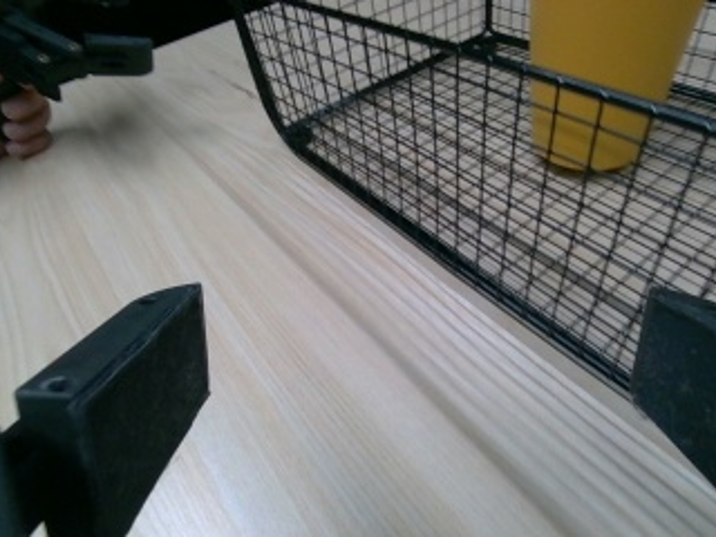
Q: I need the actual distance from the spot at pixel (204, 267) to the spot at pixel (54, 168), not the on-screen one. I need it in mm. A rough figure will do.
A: Approx. 190 mm
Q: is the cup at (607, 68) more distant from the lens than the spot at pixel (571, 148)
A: No
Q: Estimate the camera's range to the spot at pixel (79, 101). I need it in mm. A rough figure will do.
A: Approx. 445 mm
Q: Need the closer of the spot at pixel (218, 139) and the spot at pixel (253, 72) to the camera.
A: The spot at pixel (253, 72)
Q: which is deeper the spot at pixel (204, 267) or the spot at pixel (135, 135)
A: The spot at pixel (135, 135)
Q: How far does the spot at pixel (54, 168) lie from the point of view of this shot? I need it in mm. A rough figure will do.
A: Approx. 361 mm
